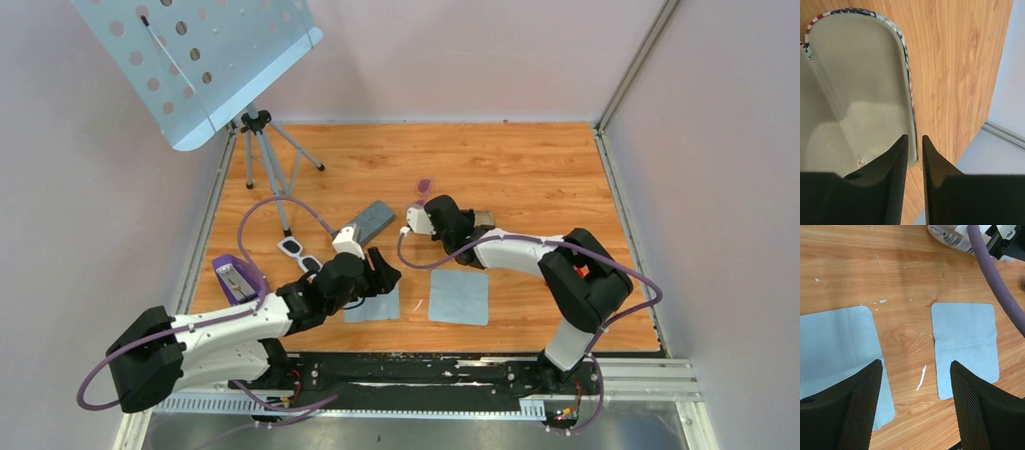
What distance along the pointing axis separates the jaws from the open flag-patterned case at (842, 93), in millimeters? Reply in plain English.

It's 17 millimetres.

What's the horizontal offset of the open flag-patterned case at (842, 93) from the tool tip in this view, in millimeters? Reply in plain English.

Estimate: 49 millimetres to the left.

